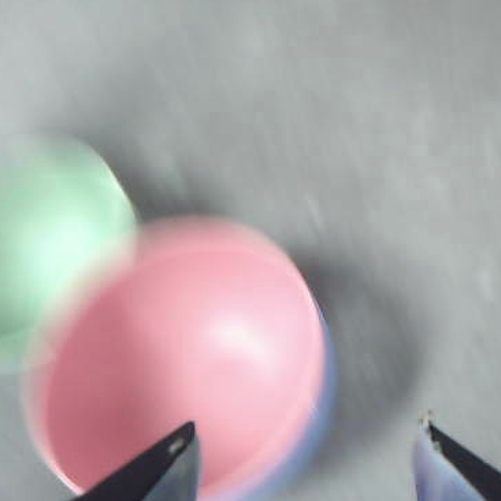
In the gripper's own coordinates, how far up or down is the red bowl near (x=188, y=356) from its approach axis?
Down 0.090 meters
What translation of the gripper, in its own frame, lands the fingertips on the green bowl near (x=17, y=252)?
Left 0.211 meters, down 0.046 meters and forward 0.323 meters
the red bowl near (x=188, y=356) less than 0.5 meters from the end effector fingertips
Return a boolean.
True
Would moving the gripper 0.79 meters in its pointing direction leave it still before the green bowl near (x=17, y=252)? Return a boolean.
False
